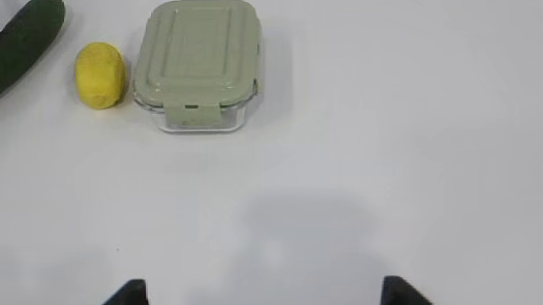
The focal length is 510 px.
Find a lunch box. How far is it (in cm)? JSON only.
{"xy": [198, 61], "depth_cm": 43.3}
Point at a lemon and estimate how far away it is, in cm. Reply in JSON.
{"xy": [99, 75], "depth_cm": 46.4}
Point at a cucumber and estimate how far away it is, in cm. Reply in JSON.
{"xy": [8, 51], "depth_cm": 49.8}
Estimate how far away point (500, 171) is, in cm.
41.9
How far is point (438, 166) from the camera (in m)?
0.425
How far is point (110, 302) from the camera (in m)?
0.107
